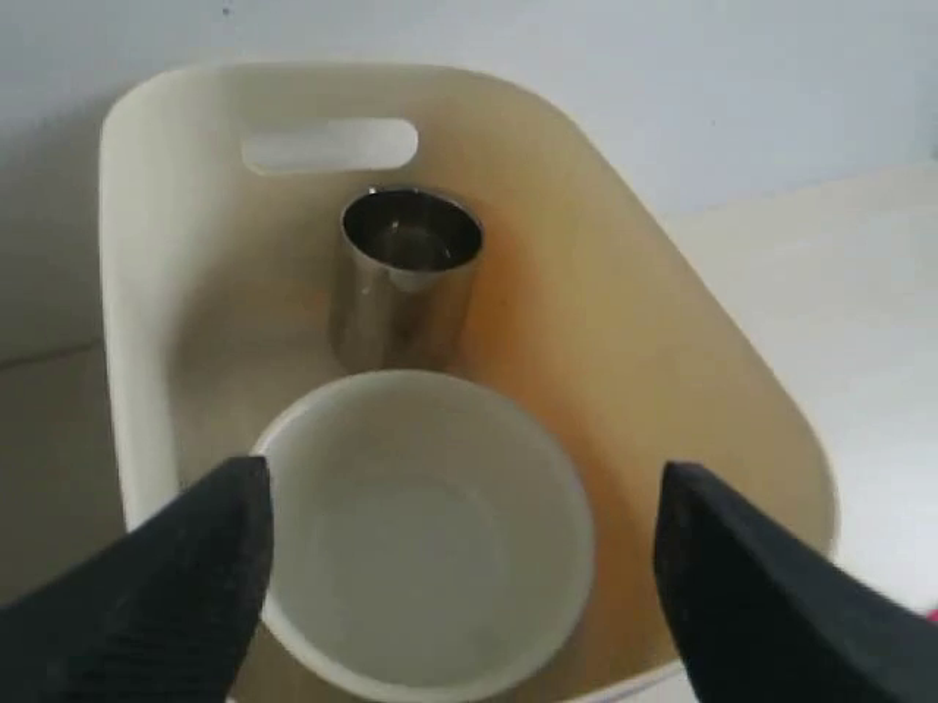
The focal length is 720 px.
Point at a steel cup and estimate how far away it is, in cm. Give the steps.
Pixel: (403, 295)
Opposite edges: (336, 274), (469, 290)
Span in pixels = √((469 - 336)² + (290 - 274)²) = 134 px
Actual span ≈ 6.2 cm
Depth = focal length × actual span / span in pixels = 720 × 6.2 / 134 = 33.3 cm
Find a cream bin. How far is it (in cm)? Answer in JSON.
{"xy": [148, 220], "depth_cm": 26.6}
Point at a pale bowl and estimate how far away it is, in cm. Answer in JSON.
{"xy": [427, 542], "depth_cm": 27.5}
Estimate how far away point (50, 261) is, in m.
0.301
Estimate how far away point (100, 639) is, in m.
0.067
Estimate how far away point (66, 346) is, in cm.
34.0
